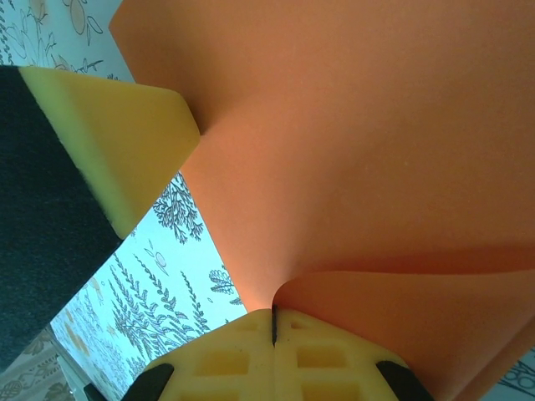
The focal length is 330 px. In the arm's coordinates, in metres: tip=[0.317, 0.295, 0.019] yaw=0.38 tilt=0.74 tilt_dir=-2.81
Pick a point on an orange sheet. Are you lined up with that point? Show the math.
Orange sheet: pixel (366, 125)
Where the gripper would land if lowered vertically: (290, 310)
Error right in the image ≈ 0.019 m
Error up in the image ≈ 0.057 m
Image right, in the arm's axes = (cos(yaw), sin(yaw)) = (cos(0.38), sin(0.38)) = (0.929, 0.371)
Image up, in the arm's axes = (-sin(yaw), cos(yaw)) = (-0.371, 0.929)
Move = error right × image right + error up × image up = 0.019 × (0.929, 0.371) + 0.057 × (-0.371, 0.929) = (-0.003, 0.060) m
New position = tip + move = (0.317, 0.295) + (-0.003, 0.060) = (0.314, 0.355) m
Distance to move = √((-0.003)² + 0.060²) = 0.060 m
Lined up (within 0.02 m)? 0.060 ≥ 0.02, so no
